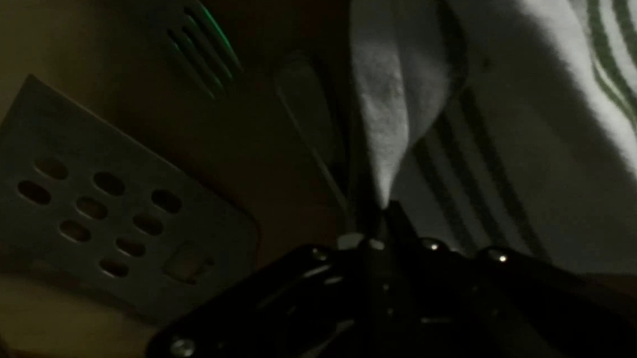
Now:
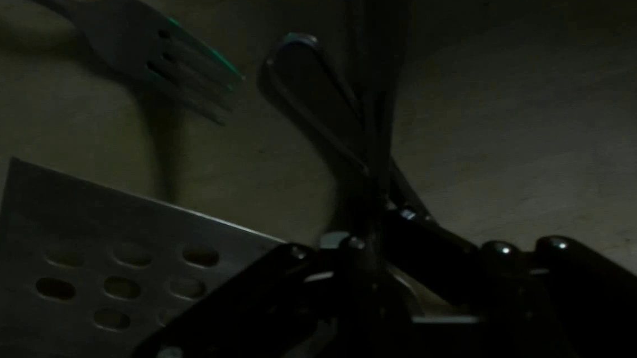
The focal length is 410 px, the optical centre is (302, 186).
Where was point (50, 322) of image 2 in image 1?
[21, 219]
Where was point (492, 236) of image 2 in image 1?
hidden
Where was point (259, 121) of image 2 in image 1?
[247, 107]
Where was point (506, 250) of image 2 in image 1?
on the gripper
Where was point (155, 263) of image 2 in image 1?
[126, 196]
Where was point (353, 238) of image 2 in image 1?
on the gripper
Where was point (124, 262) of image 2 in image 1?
[100, 188]
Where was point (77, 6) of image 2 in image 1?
out of view
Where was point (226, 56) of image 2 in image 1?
[236, 45]
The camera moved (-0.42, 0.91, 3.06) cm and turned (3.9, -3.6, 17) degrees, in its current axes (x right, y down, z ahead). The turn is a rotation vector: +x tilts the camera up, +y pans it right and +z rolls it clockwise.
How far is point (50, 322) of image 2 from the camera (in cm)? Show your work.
Same point in image 1: (21, 219)
Lens distortion: small
Without the rotation = (21, 219) rotated by (-3.9, 3.6, -17) degrees = (78, 320)
Disparity in x = 78 - 50 = 28 px
Pixels from centre = 78 - 302 = -224 px
Depth = (focal length * move right - pixels from centre * move ahead) / disparity = (410 * (-0.42) - (-224) * 3.06) / 28 = (-172.2 - (-685.44)) / 28 = 513.24 / 28 = 18.3 cm
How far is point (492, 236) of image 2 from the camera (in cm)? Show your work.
Same point in image 1: hidden, so can't triangulate
Depth by eye ≈ 17.2 cm
